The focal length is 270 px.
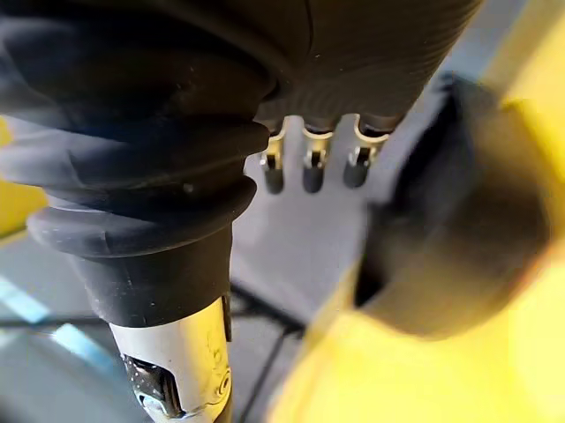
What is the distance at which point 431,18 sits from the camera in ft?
0.188

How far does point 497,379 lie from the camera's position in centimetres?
14.3

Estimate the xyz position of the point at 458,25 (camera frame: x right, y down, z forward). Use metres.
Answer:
(0.042, -0.045, 0.060)

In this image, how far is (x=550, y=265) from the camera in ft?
0.465

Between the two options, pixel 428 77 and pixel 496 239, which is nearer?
pixel 428 77

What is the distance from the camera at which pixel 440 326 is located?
164 millimetres

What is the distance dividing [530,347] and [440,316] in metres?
0.043

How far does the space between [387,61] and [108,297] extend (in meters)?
0.089

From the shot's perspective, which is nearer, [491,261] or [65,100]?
[65,100]

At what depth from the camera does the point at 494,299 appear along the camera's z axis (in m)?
0.156

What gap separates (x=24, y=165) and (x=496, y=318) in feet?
0.703

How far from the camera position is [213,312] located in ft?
0.241

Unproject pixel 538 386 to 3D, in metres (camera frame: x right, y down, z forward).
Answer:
(0.128, 0.080, 0.126)

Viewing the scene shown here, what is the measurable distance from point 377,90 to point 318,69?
0.073 feet

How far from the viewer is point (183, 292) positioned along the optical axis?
2.53 inches

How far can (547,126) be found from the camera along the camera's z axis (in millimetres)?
164

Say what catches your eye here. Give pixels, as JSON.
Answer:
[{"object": "dark housing", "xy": [458, 202]}]

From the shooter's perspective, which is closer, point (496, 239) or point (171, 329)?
point (171, 329)
